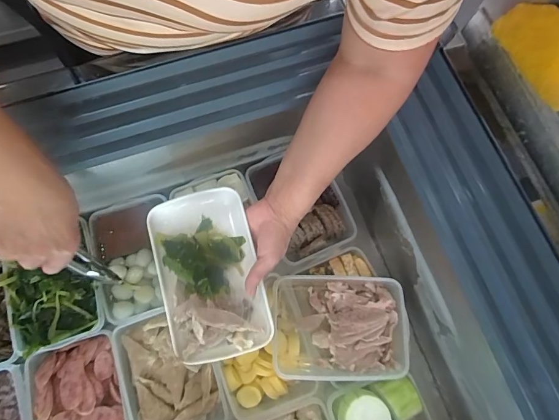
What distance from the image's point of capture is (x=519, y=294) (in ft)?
1.26

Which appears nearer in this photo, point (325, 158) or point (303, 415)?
point (325, 158)

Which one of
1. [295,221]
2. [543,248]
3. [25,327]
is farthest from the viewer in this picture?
[25,327]

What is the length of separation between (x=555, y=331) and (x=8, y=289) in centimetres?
67.4

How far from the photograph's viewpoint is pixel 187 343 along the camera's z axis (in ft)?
1.48

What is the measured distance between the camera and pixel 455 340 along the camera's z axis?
18.83 inches

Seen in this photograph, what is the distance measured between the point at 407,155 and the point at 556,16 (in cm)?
18.5

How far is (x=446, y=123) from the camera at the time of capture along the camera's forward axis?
41.1 cm

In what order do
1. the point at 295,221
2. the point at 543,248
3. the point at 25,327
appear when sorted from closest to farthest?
the point at 543,248 → the point at 295,221 → the point at 25,327

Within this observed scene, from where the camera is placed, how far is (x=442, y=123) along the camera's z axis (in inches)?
16.28

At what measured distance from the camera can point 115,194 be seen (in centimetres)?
52.2

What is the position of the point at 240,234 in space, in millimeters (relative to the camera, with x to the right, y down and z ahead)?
(-54, 31, 478)

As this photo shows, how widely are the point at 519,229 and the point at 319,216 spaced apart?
0.27 meters

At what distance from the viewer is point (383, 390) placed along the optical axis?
0.52 metres

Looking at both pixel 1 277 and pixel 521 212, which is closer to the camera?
pixel 521 212

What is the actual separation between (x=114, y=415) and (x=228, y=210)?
0.32 m

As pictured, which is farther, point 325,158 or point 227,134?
point 227,134

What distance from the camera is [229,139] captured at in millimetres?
476

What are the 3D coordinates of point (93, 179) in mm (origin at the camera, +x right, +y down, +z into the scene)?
(-253, -43, 467)

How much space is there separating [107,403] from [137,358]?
65 millimetres

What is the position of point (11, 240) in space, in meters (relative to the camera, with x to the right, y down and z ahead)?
(-0.240, 0.026, 0.308)

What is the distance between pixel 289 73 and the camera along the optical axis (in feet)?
1.39

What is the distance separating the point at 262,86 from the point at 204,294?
26.7 cm
